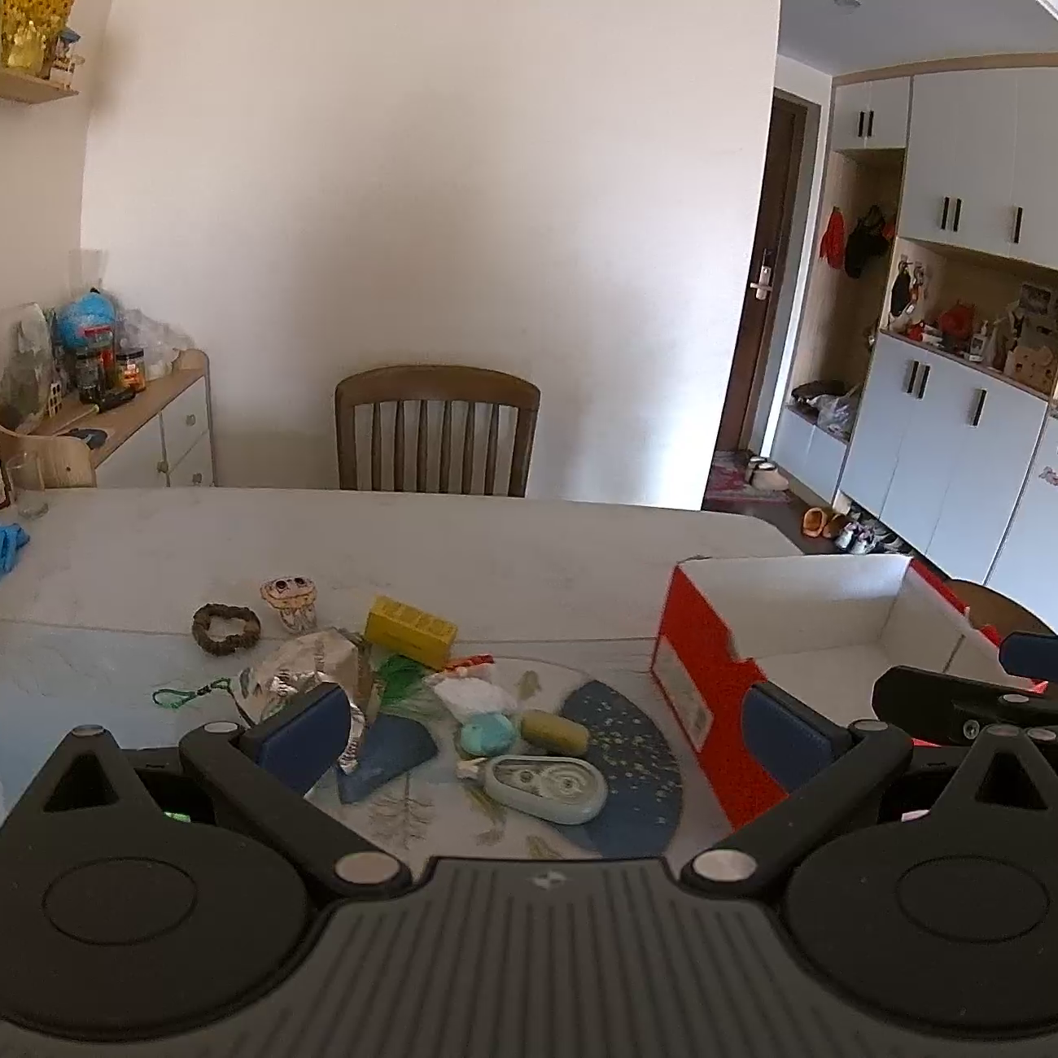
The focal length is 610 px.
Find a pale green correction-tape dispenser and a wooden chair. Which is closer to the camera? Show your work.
Pale green correction-tape dispenser: at (548, 788), depth ≈ 37.9 cm
Wooden chair: at (436, 430), depth ≈ 136.0 cm
Compare the depths: 37.9 < 136.0
Answer: pale green correction-tape dispenser
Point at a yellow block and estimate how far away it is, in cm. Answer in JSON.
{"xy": [409, 629], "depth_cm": 47.7}
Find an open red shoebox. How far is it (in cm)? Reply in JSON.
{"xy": [705, 692], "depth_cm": 42.6}
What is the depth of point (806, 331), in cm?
295.7
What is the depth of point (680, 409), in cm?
151.9
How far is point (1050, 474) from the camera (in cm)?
153.5
